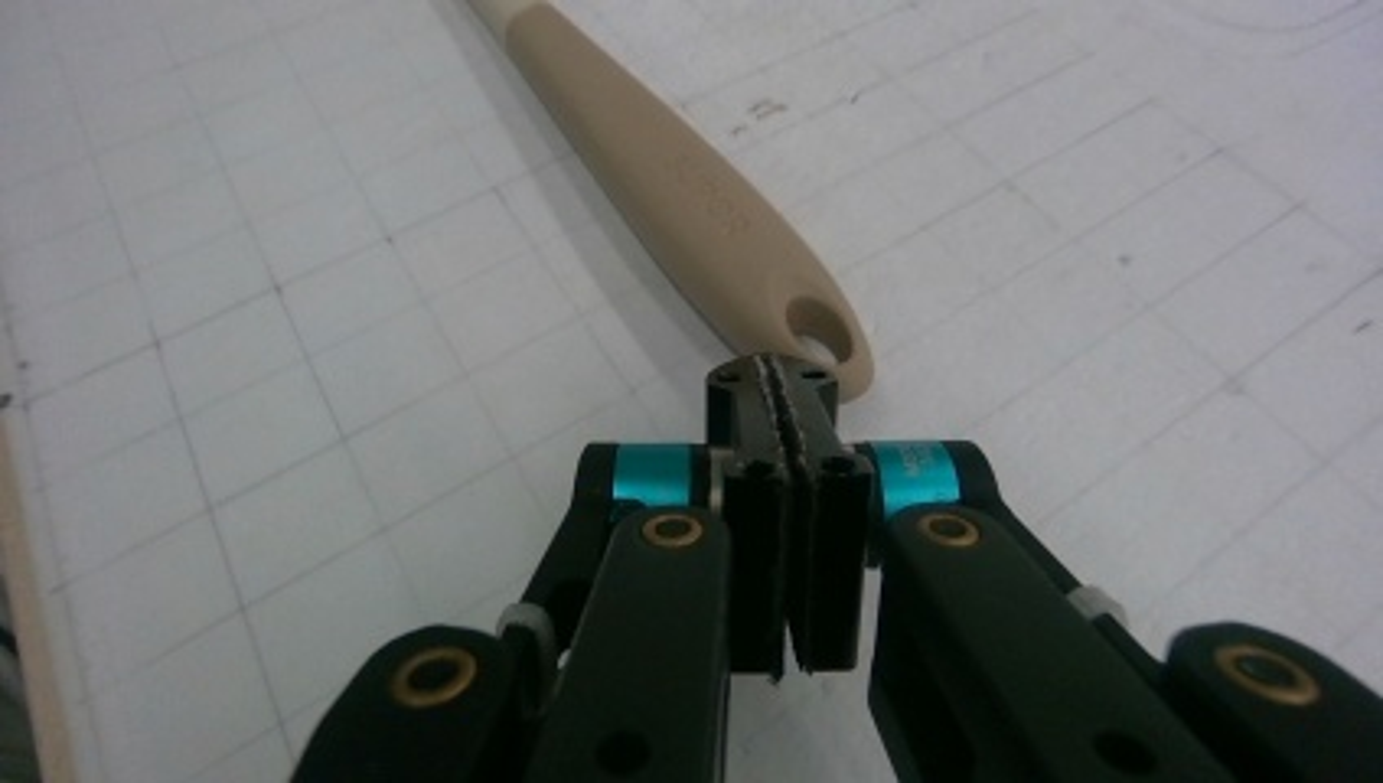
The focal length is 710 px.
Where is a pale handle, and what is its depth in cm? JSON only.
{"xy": [732, 252], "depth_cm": 11.4}
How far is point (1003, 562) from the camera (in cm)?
6.4
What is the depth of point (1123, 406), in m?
0.127
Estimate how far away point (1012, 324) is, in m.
0.135
